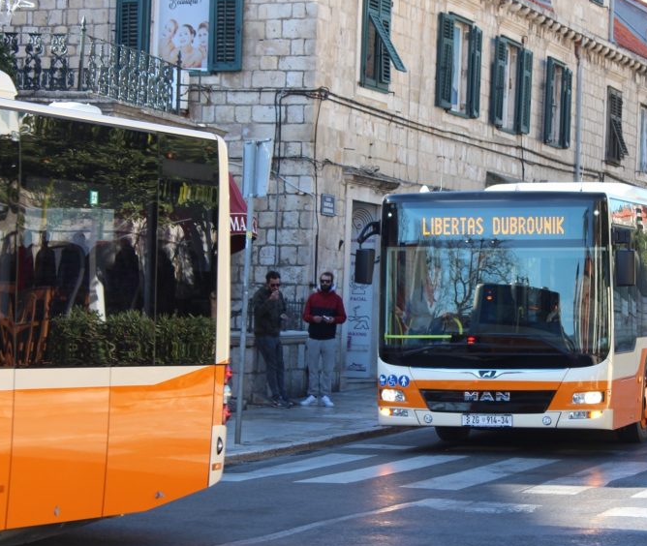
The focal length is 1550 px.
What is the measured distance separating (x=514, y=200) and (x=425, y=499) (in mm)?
4563

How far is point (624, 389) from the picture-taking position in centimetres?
1578

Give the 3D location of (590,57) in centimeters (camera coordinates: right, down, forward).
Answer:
(612, -494, 3541)

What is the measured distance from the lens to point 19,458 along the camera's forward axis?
7978 millimetres

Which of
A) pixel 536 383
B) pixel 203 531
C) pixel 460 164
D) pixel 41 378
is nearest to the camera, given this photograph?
pixel 41 378

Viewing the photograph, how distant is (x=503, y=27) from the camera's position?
30.4 m

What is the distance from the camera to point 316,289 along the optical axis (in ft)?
74.4

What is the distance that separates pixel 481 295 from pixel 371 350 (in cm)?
1081

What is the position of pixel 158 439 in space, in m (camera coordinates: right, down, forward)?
(-0.95, 0.96, 8.92)

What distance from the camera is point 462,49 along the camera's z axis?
29.0 meters

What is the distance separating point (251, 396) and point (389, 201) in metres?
5.51

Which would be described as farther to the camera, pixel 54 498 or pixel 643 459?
pixel 643 459

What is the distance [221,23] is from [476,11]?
6850 millimetres

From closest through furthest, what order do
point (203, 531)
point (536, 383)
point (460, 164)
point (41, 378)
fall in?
point (41, 378)
point (203, 531)
point (536, 383)
point (460, 164)

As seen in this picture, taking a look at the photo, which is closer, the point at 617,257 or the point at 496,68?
the point at 617,257

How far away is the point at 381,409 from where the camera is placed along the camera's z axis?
620 inches

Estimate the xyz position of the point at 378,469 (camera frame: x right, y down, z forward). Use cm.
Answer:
(51, 182, 1430)

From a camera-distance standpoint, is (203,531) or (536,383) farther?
(536,383)

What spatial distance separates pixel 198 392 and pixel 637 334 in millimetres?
8386

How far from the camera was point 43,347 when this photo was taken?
8157mm

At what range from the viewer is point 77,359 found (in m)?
8.37

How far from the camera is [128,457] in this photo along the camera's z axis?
28.5 ft

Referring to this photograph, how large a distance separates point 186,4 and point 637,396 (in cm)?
1133
